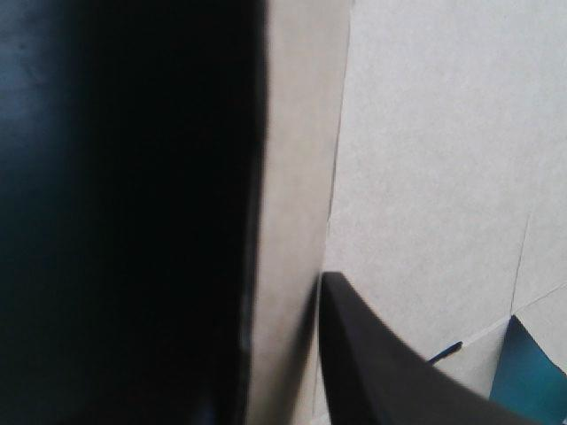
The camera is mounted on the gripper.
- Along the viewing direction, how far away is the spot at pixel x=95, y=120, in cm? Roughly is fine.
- Its depth is about 10 centimetres.
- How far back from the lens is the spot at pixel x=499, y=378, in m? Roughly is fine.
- About 0.33 metres from the camera.
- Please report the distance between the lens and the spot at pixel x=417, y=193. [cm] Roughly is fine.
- It's roughly 20 centimetres from the lens.
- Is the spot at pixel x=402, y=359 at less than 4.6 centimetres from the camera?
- No
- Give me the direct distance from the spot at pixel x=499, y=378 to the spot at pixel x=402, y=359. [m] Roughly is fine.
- Around 0.31 metres.
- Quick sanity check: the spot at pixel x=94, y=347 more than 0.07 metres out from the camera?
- Yes
